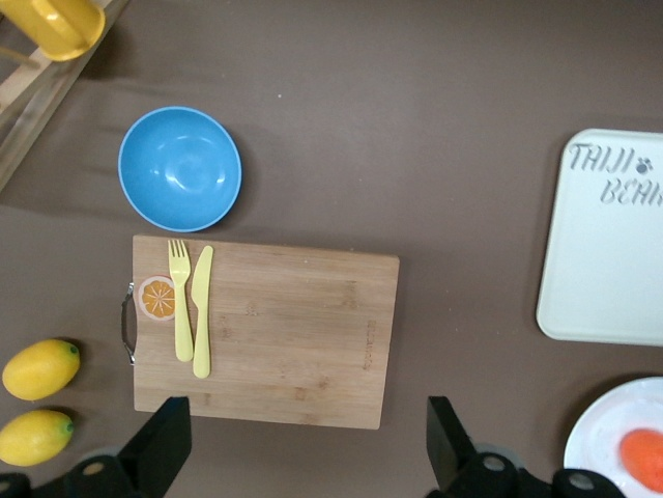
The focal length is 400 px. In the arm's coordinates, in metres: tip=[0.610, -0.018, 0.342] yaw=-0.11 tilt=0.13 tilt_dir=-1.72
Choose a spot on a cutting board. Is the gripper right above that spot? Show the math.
Cutting board: pixel (303, 315)
Spot straight below the gripper: (327, 243)
Gap right in the image ≈ -0.033 m
Gap up in the image ≈ -0.089 m
Image right, in the arm's axes = (cos(yaw), sin(yaw)) = (cos(-0.11), sin(-0.11)) = (0.994, -0.110)
Image up, in the arm's axes = (-sin(yaw), cos(yaw)) = (0.110, 0.994)
Move = gap right × image right + gap up × image up = -0.033 × (0.994, -0.110) + (-0.089) × (0.110, 0.994) = (-0.043, -0.085) m
Goal = tip + move = (0.610, -0.018) + (-0.043, -0.085) = (0.567, -0.103) m
Distance to move = √((-0.043)² + (-0.085)²) = 0.095 m
Lined up (within 0.02 m)? 0.095 ≥ 0.02, so no
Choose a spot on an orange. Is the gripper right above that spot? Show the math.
Orange: pixel (157, 289)
Spot straight below the gripper: (327, 243)
Gap right in the image ≈ -0.213 m
Gap up in the image ≈ -0.051 m
Image right, in the arm's axes = (cos(yaw), sin(yaw)) = (cos(-0.11), sin(-0.11)) = (0.994, -0.110)
Image up, in the arm's axes = (-sin(yaw), cos(yaw)) = (0.110, 0.994)
Move = gap right × image right + gap up × image up = -0.213 × (0.994, -0.110) + (-0.051) × (0.110, 0.994) = (-0.217, -0.027) m
Goal = tip + move = (0.610, -0.018) + (-0.217, -0.027) = (0.393, -0.045) m
Distance to move = √((-0.217)² + (-0.027)²) = 0.219 m
Lined up (within 0.02 m)? 0.219 ≥ 0.02, so no
